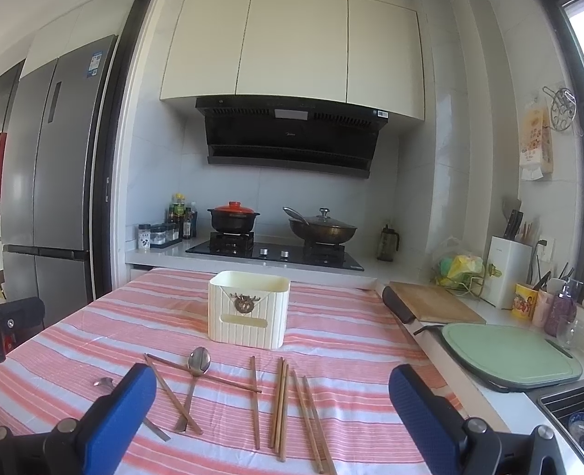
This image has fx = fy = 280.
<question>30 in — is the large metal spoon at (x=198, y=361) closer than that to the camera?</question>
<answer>yep</answer>
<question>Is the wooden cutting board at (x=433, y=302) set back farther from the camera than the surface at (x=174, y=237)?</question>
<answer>nope</answer>
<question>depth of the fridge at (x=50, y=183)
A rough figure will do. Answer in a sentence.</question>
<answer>Measured from the camera, the fridge at (x=50, y=183) is 38 in away.</answer>
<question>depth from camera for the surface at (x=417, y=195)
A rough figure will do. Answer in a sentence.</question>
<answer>Along the camera's viewing axis, the surface at (x=417, y=195) is 49 in out.</answer>
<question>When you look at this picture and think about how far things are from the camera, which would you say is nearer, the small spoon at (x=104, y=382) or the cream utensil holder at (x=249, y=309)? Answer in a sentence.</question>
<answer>Between the small spoon at (x=104, y=382) and the cream utensil holder at (x=249, y=309), the one closer to the camera is the small spoon.</answer>
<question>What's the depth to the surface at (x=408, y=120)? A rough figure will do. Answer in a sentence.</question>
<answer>From the viewpoint of this photo, the surface at (x=408, y=120) is 48 in away.</answer>
